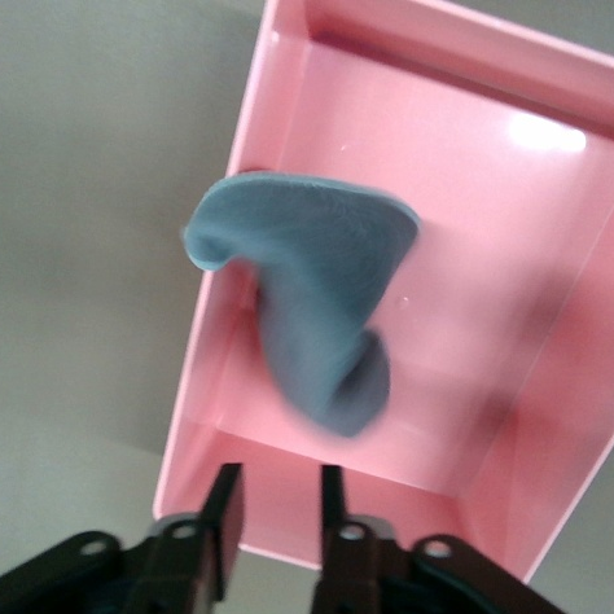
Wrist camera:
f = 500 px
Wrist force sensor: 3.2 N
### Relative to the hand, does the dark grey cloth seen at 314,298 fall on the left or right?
Right.

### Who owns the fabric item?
Can't tell from the photo.

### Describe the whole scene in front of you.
A shiny pink rectangular bin sits at an angle on a plain greyish surface. A folded, slightly blurry blue-grey fabric item is over it, overlapping its left edge. Your black gripper fingers reach in from the bottom of the view.

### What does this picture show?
A blue-grey piece of fabric is over a pink bin, with the two dark fingers of your gripper at the bottom of the view.

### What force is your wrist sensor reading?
3.2 N

